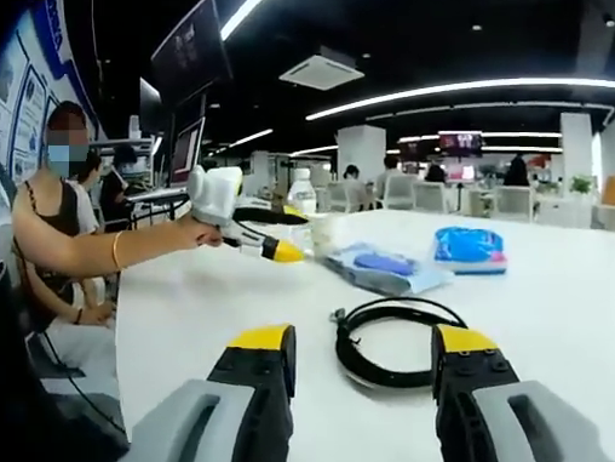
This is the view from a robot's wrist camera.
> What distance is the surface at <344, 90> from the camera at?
436 cm
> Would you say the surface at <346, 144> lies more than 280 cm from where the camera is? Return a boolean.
true
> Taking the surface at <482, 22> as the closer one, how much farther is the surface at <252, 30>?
82 cm
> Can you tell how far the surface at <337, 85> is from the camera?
397 cm
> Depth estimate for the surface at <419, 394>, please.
15 cm
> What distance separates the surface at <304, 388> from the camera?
17 cm
